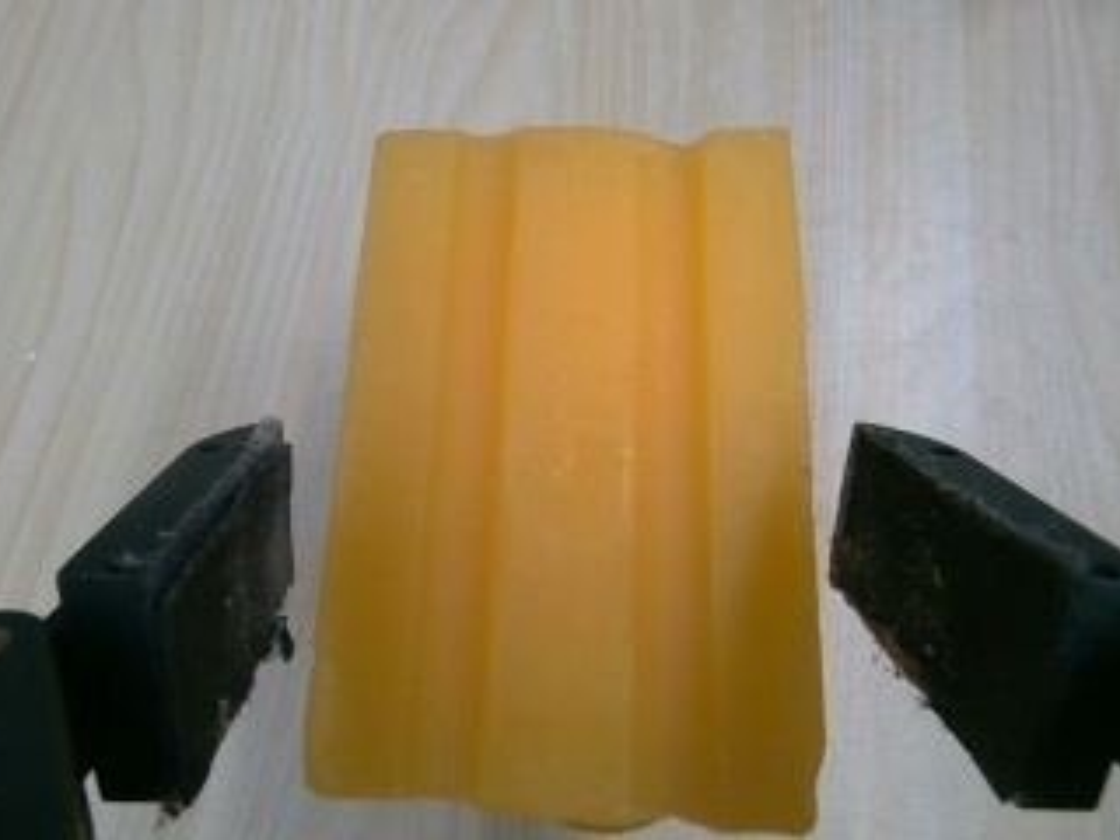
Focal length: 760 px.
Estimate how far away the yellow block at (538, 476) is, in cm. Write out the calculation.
Physical size ≈ 6.9 cm
Edge pixels: (338, 473), (811, 482)
Apparent size = √((811 − 338)² + (482 − 473)²) = 473 px
Depth = focal length × physical size ÷ apparent size = 760 × 6.9 ÷ 473 = 11.1 cm
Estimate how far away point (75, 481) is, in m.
0.212
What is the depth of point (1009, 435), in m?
0.193
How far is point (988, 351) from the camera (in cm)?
19.9
